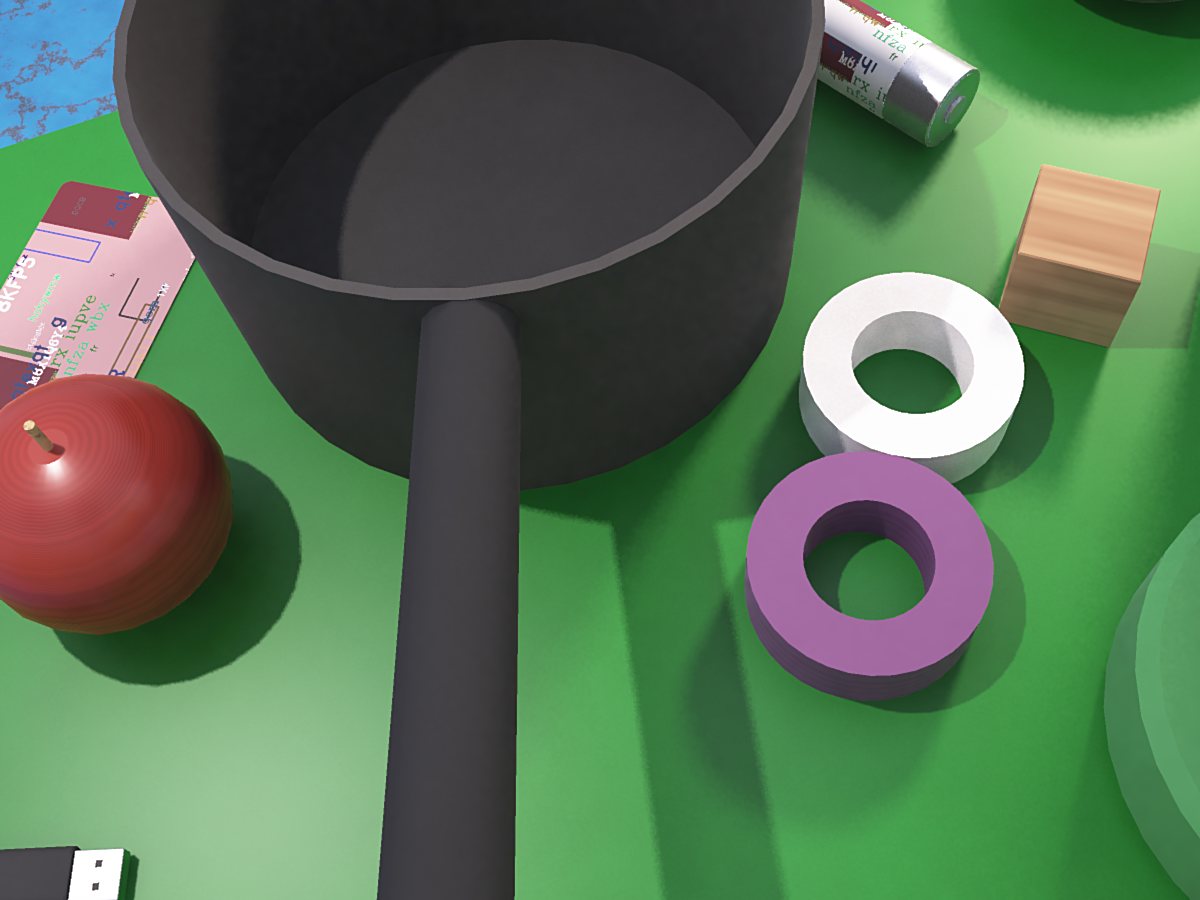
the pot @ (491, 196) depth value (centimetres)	41
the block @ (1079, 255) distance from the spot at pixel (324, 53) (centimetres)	23
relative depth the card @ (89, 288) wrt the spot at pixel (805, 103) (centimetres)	10
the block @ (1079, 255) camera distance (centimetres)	35
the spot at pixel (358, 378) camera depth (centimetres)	32
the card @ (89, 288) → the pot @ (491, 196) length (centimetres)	12
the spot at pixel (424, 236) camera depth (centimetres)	41
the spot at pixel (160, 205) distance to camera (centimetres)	42
